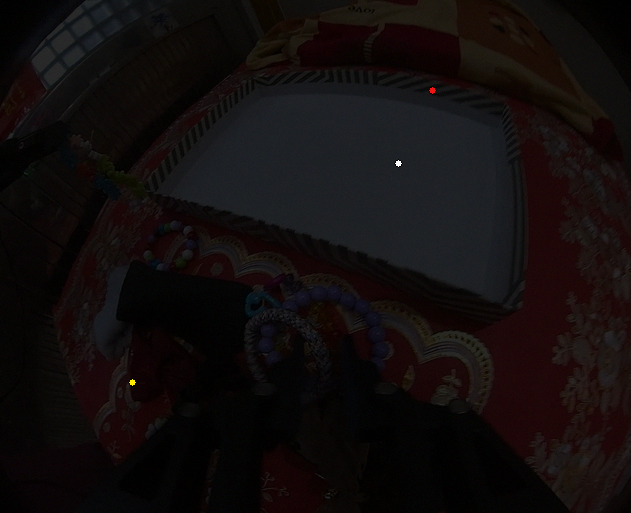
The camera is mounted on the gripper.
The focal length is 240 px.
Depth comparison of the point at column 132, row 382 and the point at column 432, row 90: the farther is the point at column 432, row 90.
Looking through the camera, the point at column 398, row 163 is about 18 cm away.
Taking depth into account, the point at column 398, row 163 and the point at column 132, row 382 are 29 cm apart.
